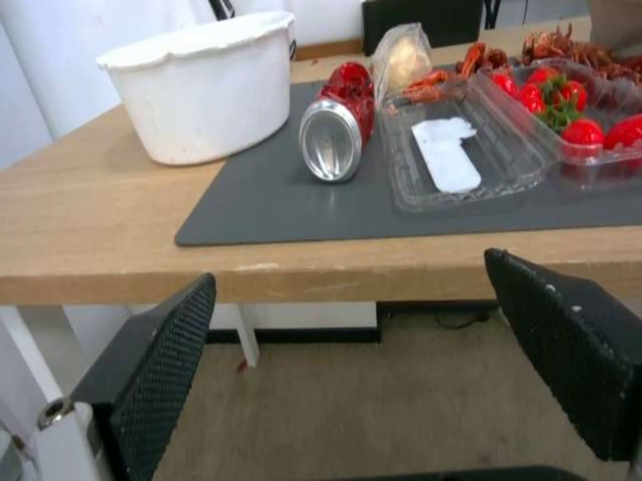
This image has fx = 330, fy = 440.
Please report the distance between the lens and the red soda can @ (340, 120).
26.7 cm
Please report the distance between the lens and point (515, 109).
28.0 cm
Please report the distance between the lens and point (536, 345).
9.3 cm
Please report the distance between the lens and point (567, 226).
21.2 cm
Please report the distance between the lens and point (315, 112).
27.1 cm
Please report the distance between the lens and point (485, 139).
29.6 cm
